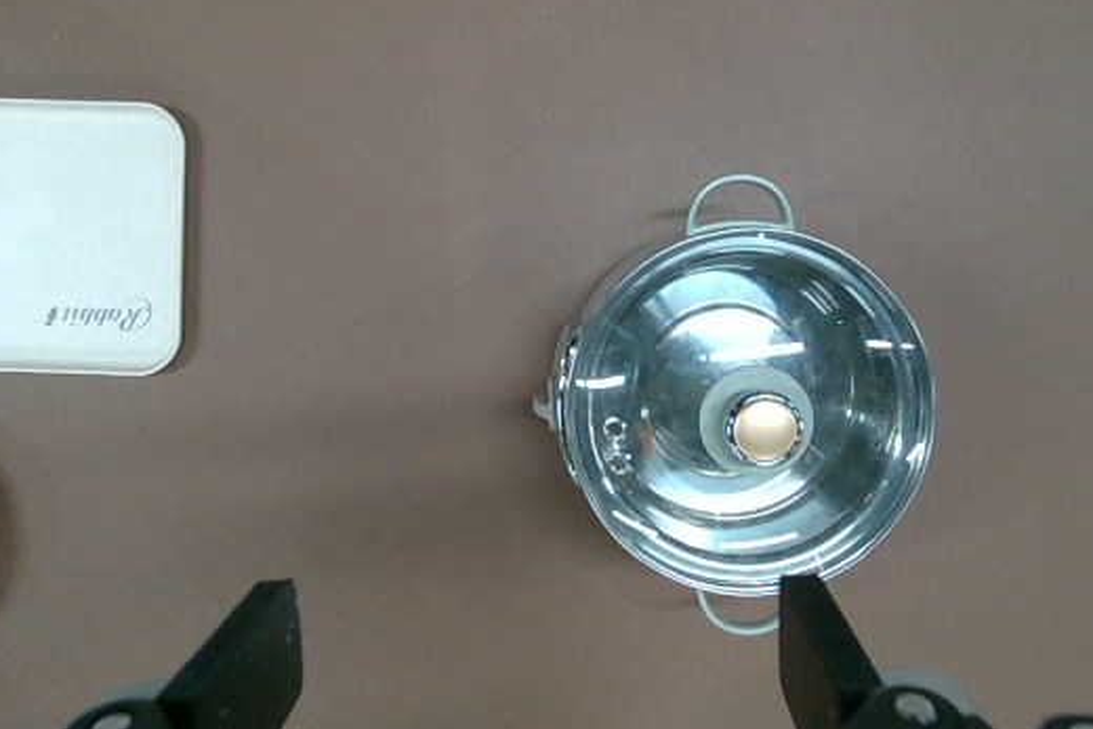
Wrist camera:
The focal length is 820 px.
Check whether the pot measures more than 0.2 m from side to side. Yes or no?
Yes.

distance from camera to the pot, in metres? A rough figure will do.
0.49 m.

